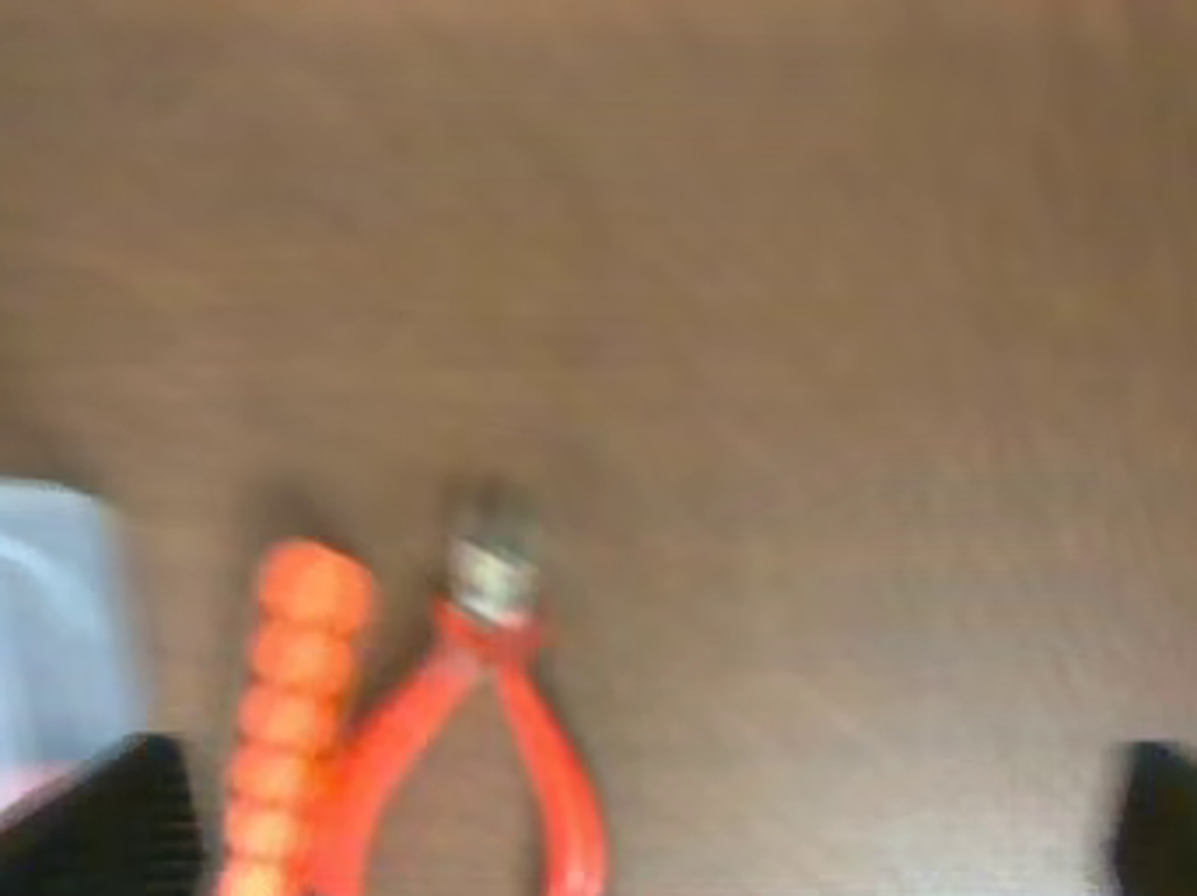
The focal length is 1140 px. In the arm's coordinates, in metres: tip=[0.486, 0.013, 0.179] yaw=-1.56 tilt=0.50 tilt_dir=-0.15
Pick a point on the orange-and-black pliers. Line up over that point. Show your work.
Orange-and-black pliers: pixel (491, 624)
Going straight down, the gripper lands at: (580, 570)
Error right in the picture ≈ -0.022 m
Error up in the picture ≈ -0.013 m
Picture right, in the arm's axes = (cos(yaw), sin(yaw)) = (cos(-1.56), sin(-1.56)) = (0.011, -1.000)
Picture up, in the arm's axes = (-sin(yaw), cos(yaw)) = (1.000, 0.011)
Move = error right × picture right + error up × picture up = -0.022 × (0.011, -1.000) + (-0.013) × (1.000, 0.011) = (-0.013, 0.022) m
New position = tip + move = (0.486, 0.013) + (-0.013, 0.022) = (0.473, 0.035) m
Length of the move = √((-0.013)² + 0.022²) = 0.026 m
Lined up before the move (within 0.02 m)? 0.026 ≥ 0.02, so no
